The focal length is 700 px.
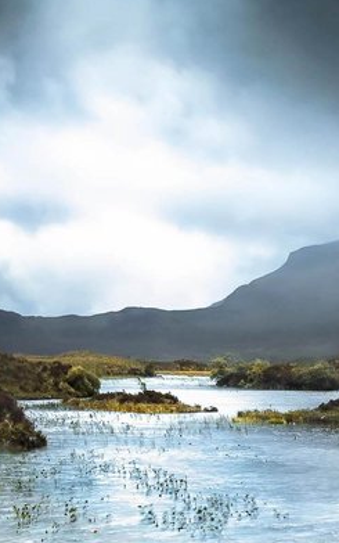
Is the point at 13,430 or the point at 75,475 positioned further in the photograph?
the point at 13,430

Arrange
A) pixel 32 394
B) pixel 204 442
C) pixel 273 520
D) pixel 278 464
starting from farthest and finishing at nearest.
pixel 32 394
pixel 204 442
pixel 278 464
pixel 273 520

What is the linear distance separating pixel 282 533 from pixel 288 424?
33071 millimetres

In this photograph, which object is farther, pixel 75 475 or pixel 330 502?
pixel 75 475

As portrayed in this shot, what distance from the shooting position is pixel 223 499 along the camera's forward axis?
833 inches

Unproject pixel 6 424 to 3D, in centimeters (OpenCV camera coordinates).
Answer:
(-780, 737, 3334)

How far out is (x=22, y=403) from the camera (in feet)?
211

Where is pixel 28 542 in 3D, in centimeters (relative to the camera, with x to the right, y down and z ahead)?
(-305, 587, 1516)

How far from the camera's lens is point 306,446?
36546 mm

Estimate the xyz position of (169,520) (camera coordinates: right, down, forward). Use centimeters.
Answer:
(-1, 631, 1787)

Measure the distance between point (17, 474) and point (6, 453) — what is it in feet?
20.7

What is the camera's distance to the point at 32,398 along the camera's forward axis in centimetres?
7196

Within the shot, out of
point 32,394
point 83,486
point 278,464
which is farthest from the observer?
point 32,394

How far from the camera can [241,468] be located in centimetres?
2818

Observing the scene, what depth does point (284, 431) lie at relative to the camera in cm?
4452

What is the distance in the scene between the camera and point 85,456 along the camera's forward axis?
101 ft

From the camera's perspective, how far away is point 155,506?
65.4ft

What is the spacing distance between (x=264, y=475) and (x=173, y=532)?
34.5 ft

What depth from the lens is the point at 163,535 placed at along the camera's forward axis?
53.1 feet

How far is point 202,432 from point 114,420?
9.70 m

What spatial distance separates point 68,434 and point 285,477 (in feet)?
57.6

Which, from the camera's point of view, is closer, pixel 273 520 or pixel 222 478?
pixel 273 520

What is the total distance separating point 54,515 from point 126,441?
801 inches
